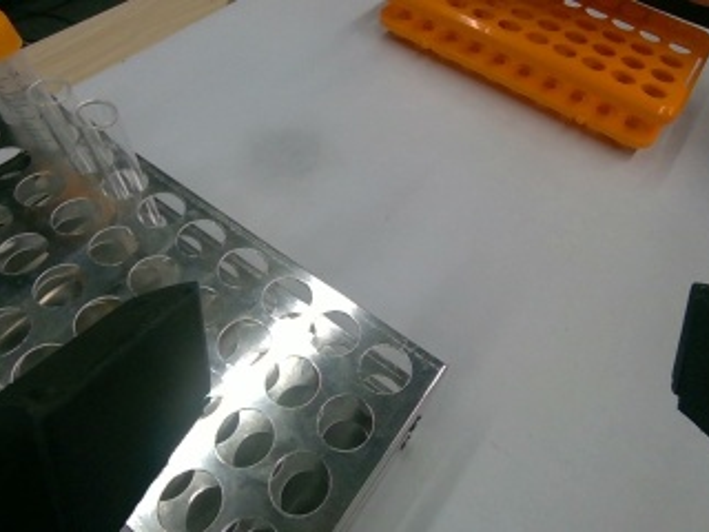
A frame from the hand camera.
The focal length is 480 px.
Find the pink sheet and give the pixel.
Not in view.

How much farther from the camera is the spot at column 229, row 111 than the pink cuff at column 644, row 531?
Not in frame.

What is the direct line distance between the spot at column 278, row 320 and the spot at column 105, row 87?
~27.6 centimetres.

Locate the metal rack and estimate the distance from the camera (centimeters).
column 293, row 366, 17.5 centimetres

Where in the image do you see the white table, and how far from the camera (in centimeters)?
column 504, row 222, 30.5 centimetres

